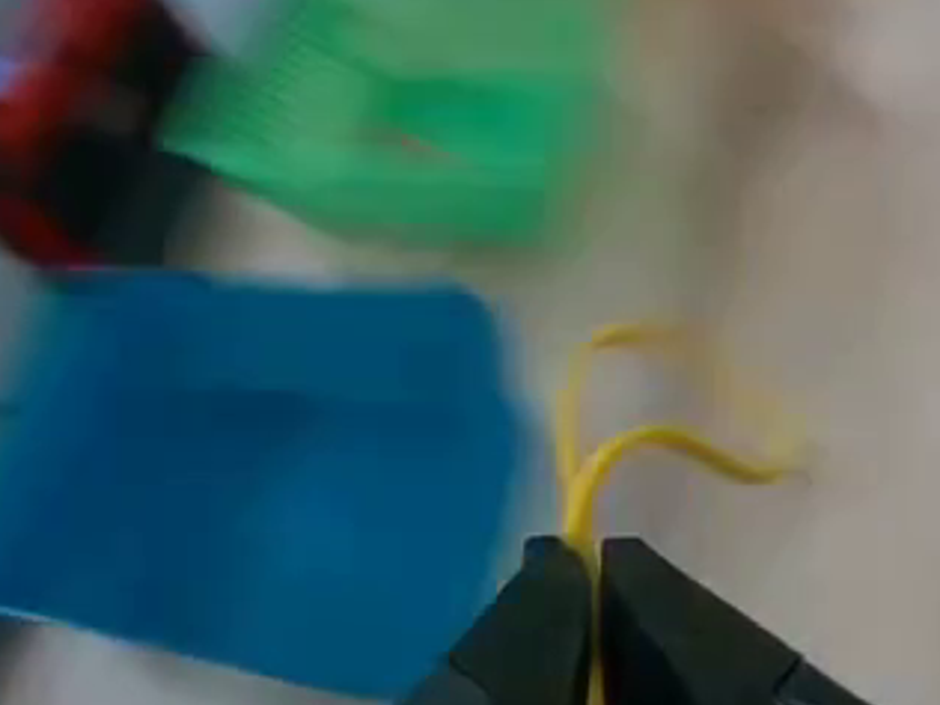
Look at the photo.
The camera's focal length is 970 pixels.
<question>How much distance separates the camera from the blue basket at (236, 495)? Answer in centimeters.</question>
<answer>37.0 cm</answer>
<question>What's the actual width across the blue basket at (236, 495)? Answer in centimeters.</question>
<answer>18.1 cm</answer>
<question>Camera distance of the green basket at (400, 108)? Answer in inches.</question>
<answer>17.3 in</answer>
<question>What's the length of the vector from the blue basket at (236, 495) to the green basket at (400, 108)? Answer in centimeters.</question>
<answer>19.2 cm</answer>
